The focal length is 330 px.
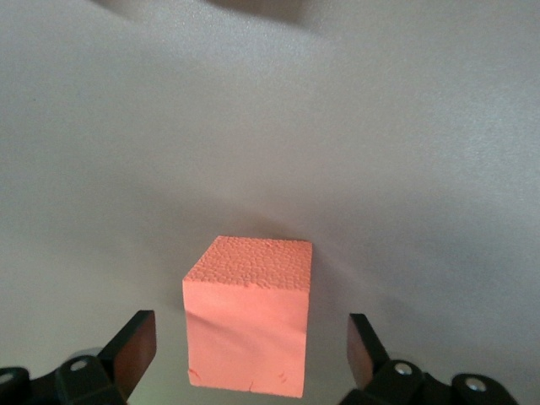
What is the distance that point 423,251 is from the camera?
0.192 meters

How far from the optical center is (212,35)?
0.175 metres

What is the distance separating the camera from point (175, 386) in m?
0.248

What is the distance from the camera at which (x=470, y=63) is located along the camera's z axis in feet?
0.531

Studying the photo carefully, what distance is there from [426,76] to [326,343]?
0.173 metres

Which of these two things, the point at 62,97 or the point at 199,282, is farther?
the point at 62,97

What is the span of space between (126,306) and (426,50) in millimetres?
246

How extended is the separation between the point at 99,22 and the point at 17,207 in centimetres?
13.7

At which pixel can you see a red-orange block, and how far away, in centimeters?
(246, 324), 15.3 centimeters

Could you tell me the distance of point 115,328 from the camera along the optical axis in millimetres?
241

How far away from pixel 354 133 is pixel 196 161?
93 millimetres

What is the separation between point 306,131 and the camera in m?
0.182

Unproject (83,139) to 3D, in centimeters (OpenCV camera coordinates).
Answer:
(-11.7, -4.1, 20.2)

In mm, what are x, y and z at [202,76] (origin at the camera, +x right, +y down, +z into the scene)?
(-39, -72, 181)

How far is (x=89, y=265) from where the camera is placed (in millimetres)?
228

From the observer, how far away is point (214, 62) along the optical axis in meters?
0.179

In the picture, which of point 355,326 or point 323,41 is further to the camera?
point 323,41
